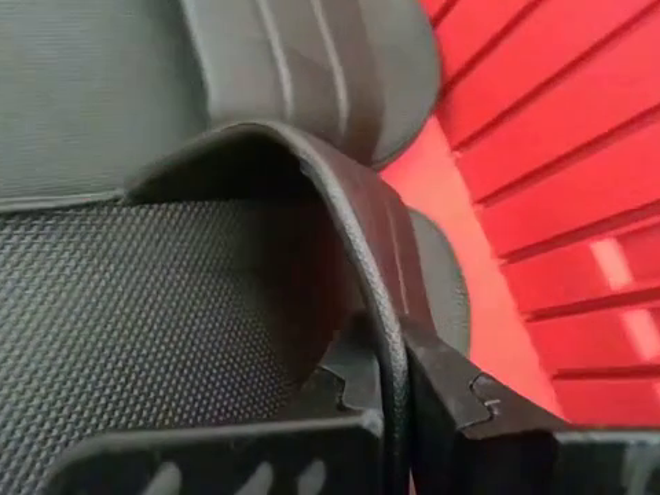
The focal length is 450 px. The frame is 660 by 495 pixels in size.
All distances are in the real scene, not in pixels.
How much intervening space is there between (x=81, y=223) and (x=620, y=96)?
18.2cm

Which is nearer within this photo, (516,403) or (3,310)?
(516,403)

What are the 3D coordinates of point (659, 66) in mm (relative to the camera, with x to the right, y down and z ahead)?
(108, -60, 141)

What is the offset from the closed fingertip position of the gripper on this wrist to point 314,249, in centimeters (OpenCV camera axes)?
(-2.0, -1.9, 4.8)

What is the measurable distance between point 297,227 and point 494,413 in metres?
0.107

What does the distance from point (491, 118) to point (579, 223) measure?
2.44 inches

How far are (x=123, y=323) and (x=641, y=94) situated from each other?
0.182 metres

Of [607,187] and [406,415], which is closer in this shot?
[406,415]

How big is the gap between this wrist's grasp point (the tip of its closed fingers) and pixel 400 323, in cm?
1.6

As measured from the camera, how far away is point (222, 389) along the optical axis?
13.3 cm

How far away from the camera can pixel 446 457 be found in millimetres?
64

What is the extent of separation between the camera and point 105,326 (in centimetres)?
12.5

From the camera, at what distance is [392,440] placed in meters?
0.077

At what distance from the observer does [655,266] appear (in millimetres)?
155

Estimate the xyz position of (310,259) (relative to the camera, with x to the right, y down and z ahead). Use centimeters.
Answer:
(-0.7, 0.4, 15.7)

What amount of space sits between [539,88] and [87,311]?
182mm

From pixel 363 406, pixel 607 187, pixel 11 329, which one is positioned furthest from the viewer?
pixel 607 187

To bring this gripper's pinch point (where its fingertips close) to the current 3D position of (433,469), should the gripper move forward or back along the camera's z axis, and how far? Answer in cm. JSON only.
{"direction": "back", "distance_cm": 3.8}

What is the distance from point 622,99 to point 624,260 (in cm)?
5.9

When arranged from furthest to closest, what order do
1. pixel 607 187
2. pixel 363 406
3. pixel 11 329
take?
1. pixel 607 187
2. pixel 11 329
3. pixel 363 406

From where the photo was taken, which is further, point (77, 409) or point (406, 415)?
point (77, 409)

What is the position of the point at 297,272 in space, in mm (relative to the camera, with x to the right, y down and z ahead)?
(-11, 9, 155)

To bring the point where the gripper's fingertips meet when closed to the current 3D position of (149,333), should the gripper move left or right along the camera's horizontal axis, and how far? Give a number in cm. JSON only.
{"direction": "left", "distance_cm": 6.6}

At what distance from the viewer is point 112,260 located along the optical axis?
0.429 ft

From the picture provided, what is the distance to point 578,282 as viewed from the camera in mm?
183

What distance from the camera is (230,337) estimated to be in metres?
0.139

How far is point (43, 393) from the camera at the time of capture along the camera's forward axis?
0.377ft
